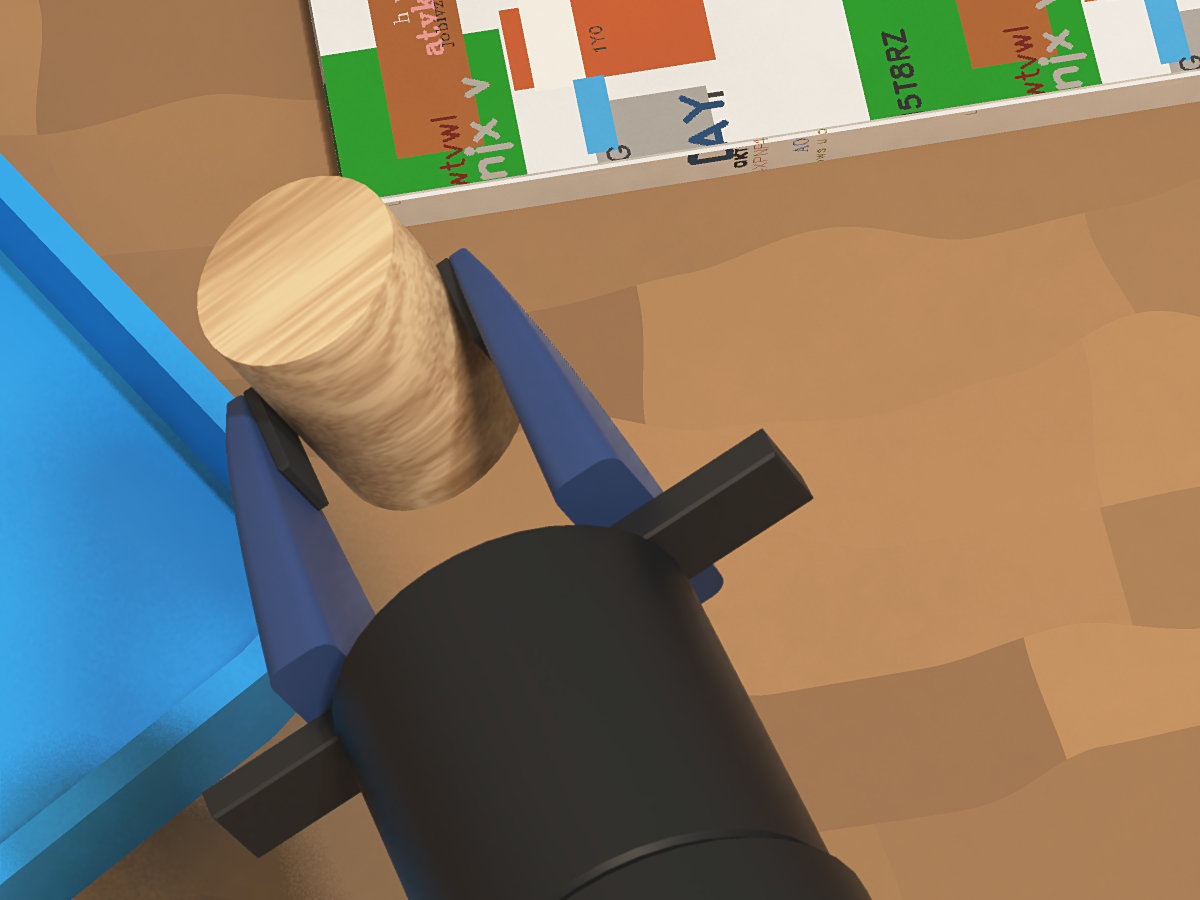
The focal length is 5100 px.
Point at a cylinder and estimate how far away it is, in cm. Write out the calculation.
Position in the image: (356, 343)
Edge pixels: (243, 211), (478, 479)
Size in pixels = sqrt((478 - 243)**2 + (479 - 211)**2) = 356 px
Real size ~ 5.8 cm
Distance from the camera = focal length * real size / size in pixels = 5100 * 5.8 / 356 = 83.1 cm
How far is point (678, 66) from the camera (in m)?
1.12
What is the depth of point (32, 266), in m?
1.10
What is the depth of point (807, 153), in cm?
112.2
